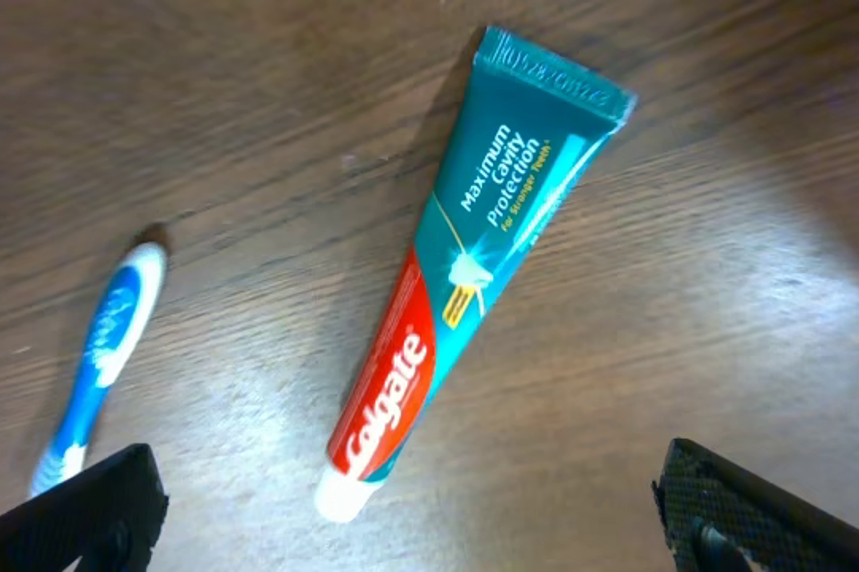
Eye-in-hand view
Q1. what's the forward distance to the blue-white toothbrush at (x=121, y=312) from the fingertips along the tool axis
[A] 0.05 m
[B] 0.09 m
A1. [A] 0.05 m

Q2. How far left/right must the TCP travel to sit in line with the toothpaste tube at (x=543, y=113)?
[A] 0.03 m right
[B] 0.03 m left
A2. [A] 0.03 m right

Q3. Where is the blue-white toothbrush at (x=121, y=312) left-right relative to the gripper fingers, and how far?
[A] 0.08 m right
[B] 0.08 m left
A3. [B] 0.08 m left

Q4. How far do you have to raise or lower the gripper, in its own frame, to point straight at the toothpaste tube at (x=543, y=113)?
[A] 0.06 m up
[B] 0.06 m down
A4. [A] 0.06 m up

